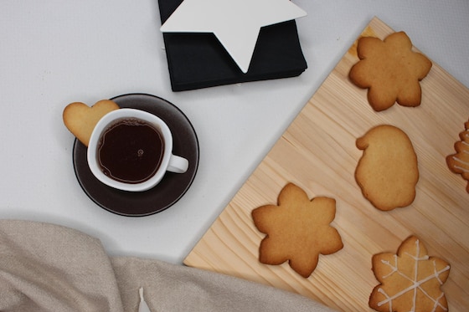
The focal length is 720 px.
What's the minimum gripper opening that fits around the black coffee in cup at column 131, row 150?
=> About 71 millimeters.
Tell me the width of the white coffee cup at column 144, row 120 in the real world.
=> About 86 millimeters.
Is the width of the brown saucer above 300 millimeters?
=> No.
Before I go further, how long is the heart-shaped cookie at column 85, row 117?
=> About 59 millimeters.
